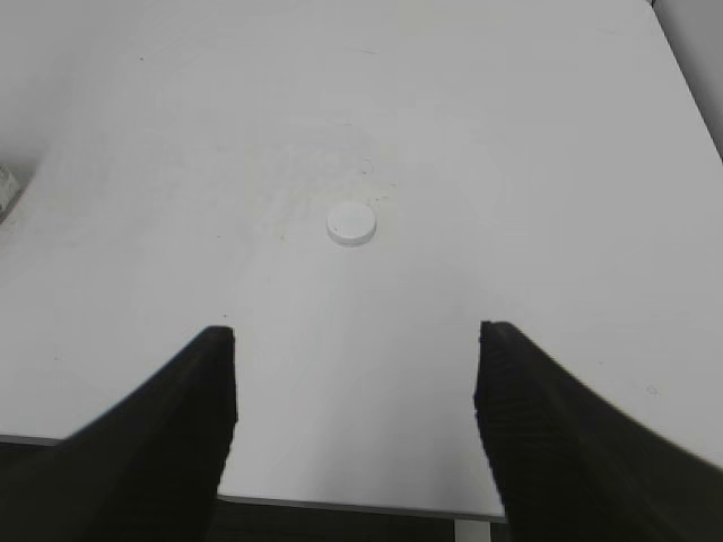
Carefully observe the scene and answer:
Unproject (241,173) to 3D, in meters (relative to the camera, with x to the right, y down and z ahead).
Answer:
(-0.104, -0.066, 0.472)

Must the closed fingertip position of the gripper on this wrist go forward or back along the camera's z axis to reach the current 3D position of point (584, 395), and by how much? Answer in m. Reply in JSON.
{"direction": "back", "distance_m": 0.033}

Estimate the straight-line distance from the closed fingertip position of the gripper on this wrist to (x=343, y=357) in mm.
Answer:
255

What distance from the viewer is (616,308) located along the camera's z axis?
0.401 metres

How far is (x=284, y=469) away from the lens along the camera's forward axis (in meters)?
0.328

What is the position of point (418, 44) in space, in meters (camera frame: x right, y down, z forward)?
(0.058, -0.219, 0.590)

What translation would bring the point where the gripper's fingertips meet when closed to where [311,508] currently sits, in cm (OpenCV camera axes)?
(-3.0, 12.7, 20.7)

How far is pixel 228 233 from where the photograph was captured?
0.433 meters

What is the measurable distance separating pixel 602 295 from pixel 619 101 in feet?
0.772

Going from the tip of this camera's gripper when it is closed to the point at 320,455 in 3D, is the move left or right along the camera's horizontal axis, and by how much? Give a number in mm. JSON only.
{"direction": "left", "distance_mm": 25}

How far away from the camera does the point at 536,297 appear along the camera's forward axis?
0.405 meters

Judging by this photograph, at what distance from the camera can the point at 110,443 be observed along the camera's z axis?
7.6 cm

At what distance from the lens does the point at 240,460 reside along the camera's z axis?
0.330 meters

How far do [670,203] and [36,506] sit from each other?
0.501m

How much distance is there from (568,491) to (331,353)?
304 mm

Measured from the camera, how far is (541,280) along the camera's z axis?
414 millimetres

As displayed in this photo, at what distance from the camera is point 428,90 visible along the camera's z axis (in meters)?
0.545

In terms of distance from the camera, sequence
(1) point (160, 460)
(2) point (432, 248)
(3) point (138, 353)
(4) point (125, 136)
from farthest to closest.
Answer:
(4) point (125, 136)
(2) point (432, 248)
(3) point (138, 353)
(1) point (160, 460)

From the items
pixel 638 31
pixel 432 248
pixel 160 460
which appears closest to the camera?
pixel 160 460

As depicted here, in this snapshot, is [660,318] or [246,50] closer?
[660,318]

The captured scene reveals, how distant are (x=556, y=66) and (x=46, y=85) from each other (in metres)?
0.503

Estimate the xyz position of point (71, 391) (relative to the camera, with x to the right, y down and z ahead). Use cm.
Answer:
(-18.4, 8.9, 35.2)

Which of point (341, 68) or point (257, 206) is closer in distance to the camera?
point (257, 206)

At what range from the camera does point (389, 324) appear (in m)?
0.388

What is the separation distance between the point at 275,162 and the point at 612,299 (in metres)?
0.292

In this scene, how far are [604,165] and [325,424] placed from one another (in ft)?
1.085
